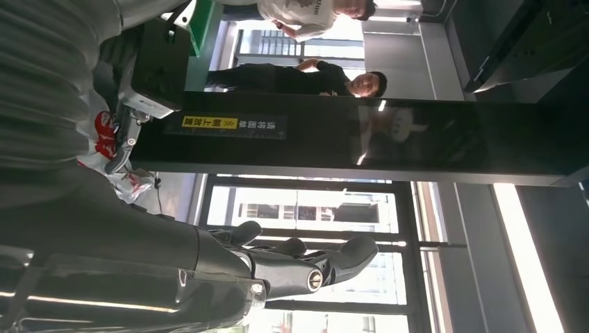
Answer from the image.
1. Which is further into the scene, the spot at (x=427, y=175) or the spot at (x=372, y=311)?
spot at (x=372, y=311)
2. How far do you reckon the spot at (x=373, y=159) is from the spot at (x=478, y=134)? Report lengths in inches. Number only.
7.2
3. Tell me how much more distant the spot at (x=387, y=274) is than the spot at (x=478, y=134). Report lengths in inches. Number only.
80.5
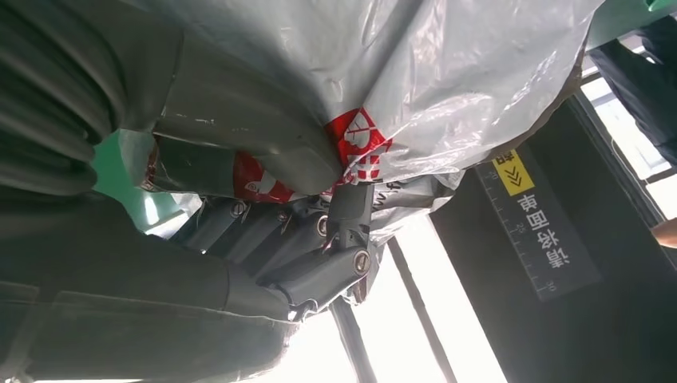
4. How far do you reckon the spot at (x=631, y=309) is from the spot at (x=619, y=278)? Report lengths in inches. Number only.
0.9
